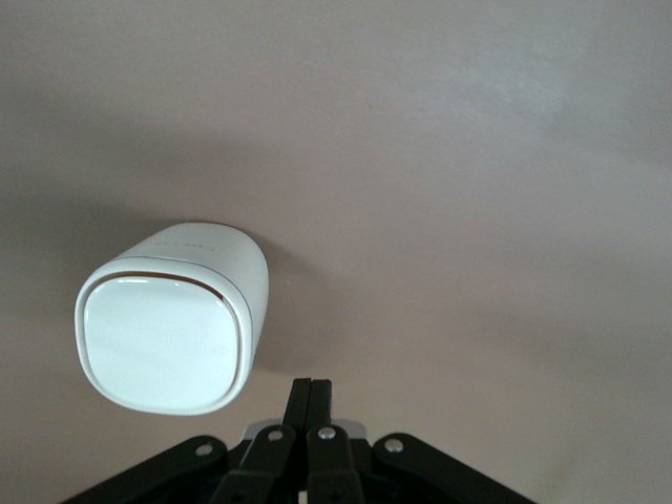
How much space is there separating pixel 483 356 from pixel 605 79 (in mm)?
301

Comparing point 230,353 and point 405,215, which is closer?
point 230,353

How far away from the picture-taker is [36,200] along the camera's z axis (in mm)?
390

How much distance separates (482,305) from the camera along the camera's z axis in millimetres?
436

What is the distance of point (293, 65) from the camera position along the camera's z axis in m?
0.354

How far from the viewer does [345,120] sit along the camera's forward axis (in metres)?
0.370

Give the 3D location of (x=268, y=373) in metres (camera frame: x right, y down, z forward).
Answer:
(-0.083, 0.138, 0.462)

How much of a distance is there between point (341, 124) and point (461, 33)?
0.128 m

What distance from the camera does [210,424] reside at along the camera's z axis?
48.6 centimetres

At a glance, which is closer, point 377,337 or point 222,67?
point 222,67

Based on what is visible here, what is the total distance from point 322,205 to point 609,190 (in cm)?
28.3

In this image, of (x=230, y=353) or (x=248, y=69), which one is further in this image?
(x=248, y=69)

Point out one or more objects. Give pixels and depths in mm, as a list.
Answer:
- trash can [173,327]: 286 mm

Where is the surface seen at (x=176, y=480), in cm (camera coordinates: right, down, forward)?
(-3.8, 5.2, 9.2)

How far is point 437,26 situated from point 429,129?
8.5 cm

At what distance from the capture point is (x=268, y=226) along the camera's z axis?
0.403 metres

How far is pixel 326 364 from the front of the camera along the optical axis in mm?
459

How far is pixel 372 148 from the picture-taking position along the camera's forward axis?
0.379 metres
